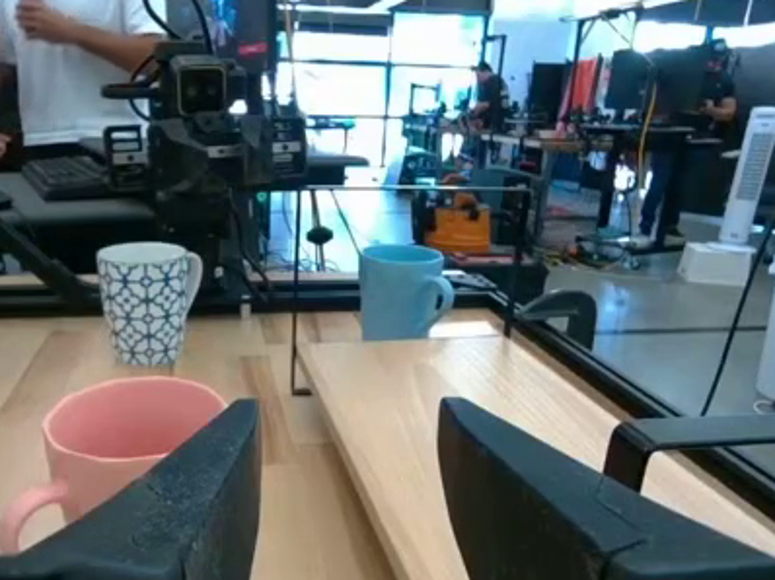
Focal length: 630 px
<question>If this photo were printed on thin paper and viewed through the back against a light, would the blue-flowered mug seen at x=148, y=271 appear to the left or right of the blue mug seen at x=407, y=292?
(A) right (B) left</question>
<answer>A</answer>
<question>If the blue-flowered mug seen at x=148, y=271 is dragged toward the blue mug seen at x=407, y=292, which side of the blue-flowered mug seen at x=148, y=271 leads, right or left?
(A) right (B) left</question>
<answer>A</answer>
